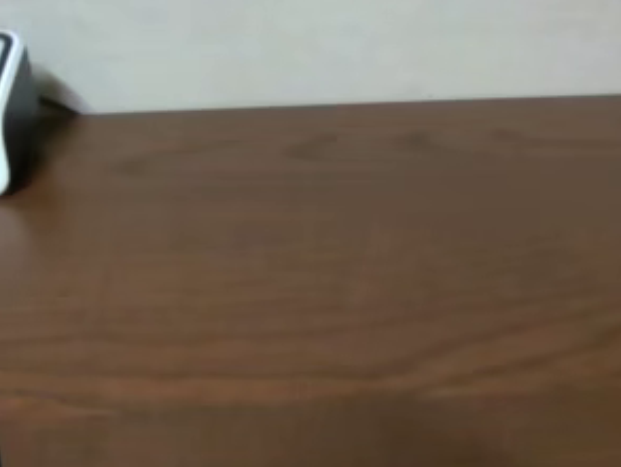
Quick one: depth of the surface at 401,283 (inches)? About 15.5 inches
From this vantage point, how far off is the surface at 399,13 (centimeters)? About 56.6 centimeters
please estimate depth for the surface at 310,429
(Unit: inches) About 12.2 inches
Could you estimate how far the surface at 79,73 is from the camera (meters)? About 0.588 meters
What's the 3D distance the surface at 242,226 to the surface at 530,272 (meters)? About 0.181 meters
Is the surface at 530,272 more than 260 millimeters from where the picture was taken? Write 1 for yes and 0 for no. 1
